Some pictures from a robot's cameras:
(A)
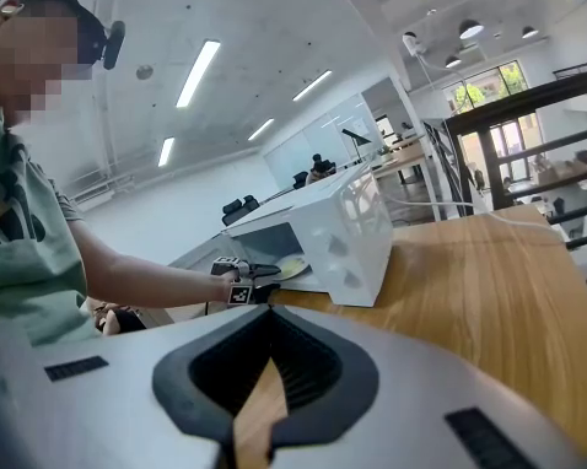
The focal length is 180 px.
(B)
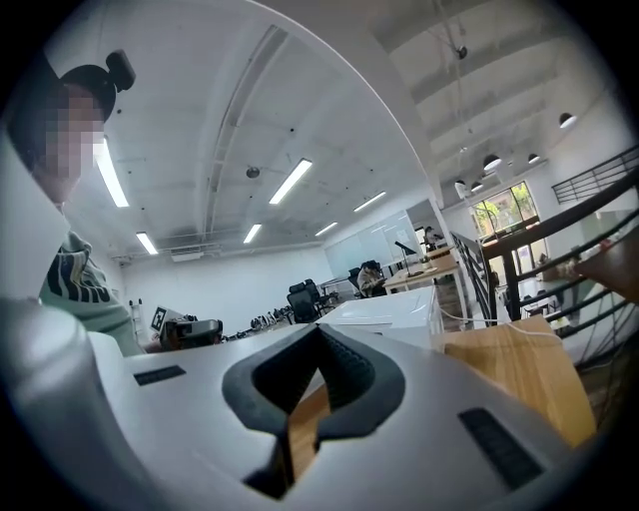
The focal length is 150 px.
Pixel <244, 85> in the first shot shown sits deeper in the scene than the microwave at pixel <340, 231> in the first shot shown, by 3.26 meters.
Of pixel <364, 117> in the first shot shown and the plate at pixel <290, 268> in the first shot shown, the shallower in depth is the plate at pixel <290, 268> in the first shot shown.
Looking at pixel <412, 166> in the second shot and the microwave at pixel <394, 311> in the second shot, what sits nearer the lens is the microwave at pixel <394, 311> in the second shot.
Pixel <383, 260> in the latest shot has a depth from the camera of 5.16 meters.
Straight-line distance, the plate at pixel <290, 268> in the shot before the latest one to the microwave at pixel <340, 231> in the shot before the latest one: 0.31 meters.
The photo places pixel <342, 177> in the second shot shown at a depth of 4.21 meters.
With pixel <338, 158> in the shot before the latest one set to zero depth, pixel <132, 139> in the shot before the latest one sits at -2.09 meters.
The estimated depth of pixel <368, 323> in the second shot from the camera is 0.43 meters.
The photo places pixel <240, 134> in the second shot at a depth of 1.88 meters.
